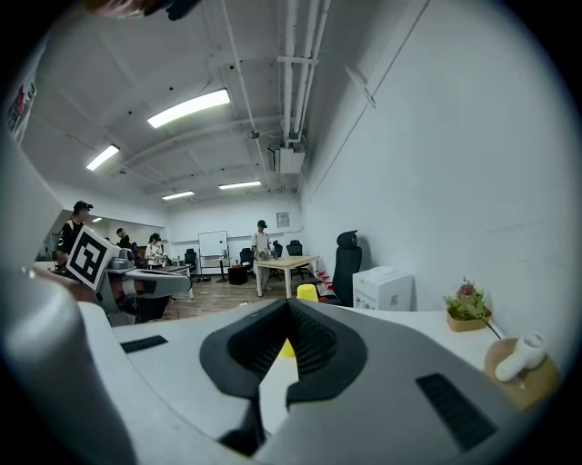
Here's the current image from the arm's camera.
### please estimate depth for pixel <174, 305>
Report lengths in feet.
6.9 feet

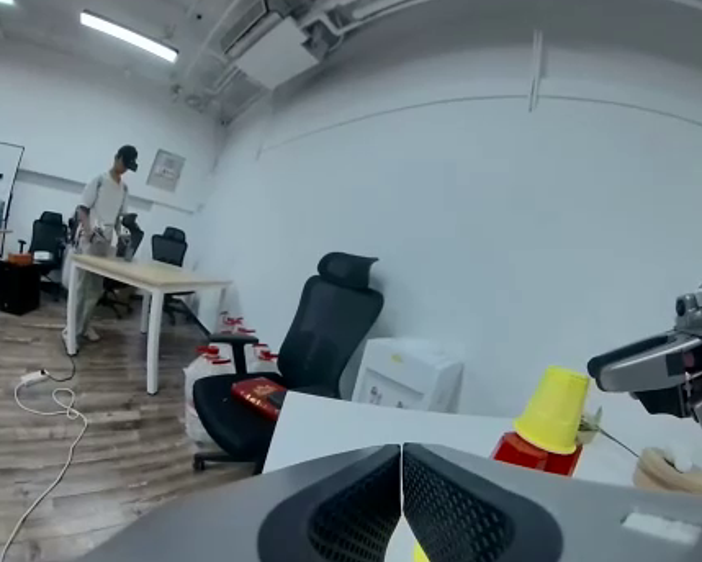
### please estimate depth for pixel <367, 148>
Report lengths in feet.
5.1 feet

